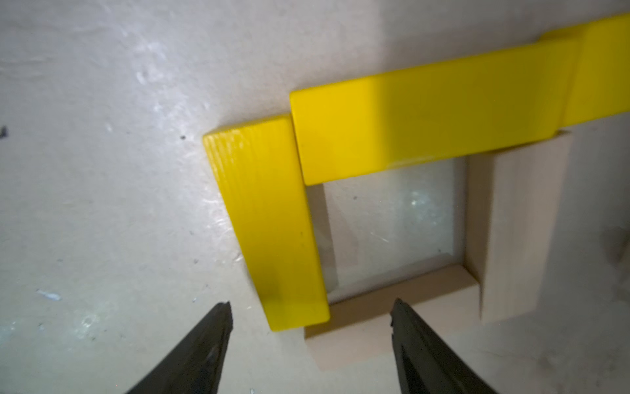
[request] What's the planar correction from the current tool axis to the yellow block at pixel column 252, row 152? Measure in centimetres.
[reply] left: 2.1 centimetres; up: 6.6 centimetres
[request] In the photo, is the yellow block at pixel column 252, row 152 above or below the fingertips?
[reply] above
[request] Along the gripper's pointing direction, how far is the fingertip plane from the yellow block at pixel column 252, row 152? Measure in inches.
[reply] 0.4 inches
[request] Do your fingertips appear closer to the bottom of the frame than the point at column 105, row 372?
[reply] no
